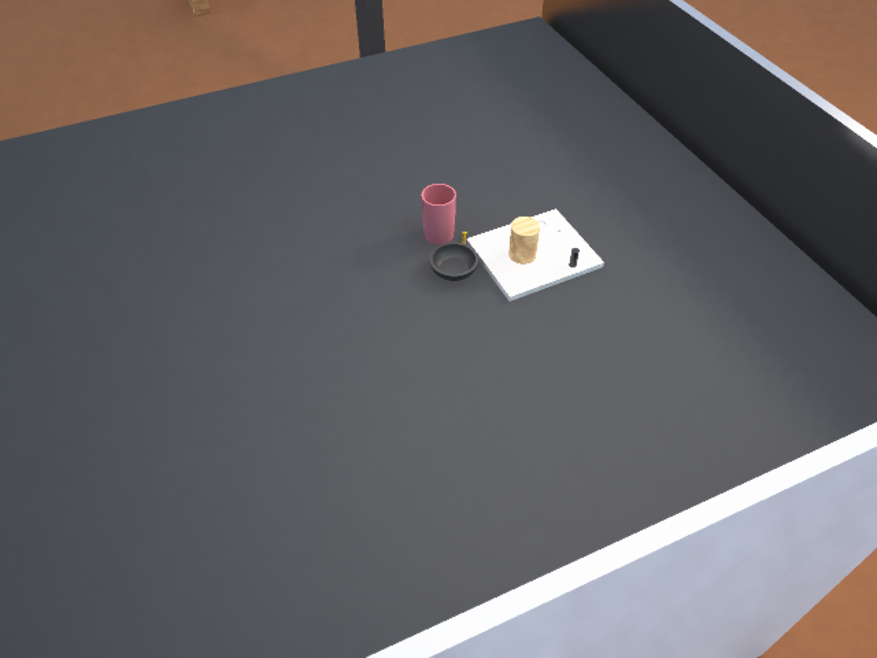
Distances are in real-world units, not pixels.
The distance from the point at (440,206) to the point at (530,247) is 6 inches.
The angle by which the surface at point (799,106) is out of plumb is 0 degrees.
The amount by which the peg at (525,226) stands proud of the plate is 2 inches.
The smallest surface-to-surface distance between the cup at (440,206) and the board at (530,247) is 1 inch.
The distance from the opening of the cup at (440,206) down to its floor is 3 inches.
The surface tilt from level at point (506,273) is 0 degrees.
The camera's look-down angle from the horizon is 50 degrees.
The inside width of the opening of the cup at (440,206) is 2 inches.
